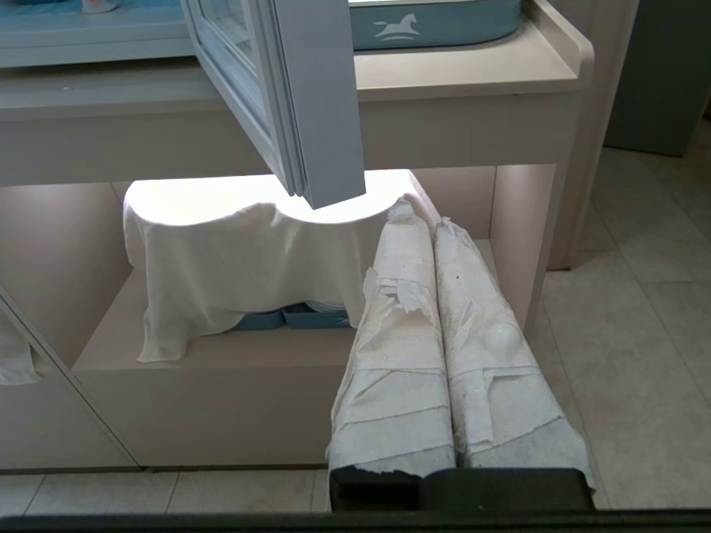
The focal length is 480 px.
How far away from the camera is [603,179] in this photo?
185.1cm

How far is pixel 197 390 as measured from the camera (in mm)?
945

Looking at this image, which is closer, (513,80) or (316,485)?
(513,80)

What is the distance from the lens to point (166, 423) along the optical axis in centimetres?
102.9

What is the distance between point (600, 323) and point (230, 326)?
105.8 centimetres

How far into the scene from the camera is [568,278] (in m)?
1.507

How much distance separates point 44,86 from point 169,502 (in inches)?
36.52

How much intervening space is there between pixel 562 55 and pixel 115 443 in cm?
114.6

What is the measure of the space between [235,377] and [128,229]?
13.20 inches

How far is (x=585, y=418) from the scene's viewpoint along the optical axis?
117.0 cm

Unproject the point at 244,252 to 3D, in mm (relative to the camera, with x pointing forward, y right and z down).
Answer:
(834, -188, -23)

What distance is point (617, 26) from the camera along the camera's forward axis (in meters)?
1.086

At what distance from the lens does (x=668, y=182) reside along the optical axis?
181.0 centimetres

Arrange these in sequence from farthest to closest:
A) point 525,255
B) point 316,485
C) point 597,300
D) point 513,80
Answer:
point 597,300 → point 316,485 → point 525,255 → point 513,80

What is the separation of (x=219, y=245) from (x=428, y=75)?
46.2cm

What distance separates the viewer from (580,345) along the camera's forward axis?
132.3 cm

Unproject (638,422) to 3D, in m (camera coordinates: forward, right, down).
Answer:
(1.146, 0.705, 0.390)

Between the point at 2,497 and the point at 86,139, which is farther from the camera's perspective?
the point at 2,497

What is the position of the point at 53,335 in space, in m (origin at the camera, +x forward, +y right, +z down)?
(0.887, -0.534, 0.123)

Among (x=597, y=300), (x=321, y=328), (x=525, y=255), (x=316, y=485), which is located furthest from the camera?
(x=597, y=300)

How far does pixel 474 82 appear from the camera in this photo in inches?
20.36

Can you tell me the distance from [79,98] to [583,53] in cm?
56.5

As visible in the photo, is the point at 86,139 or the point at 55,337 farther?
the point at 55,337
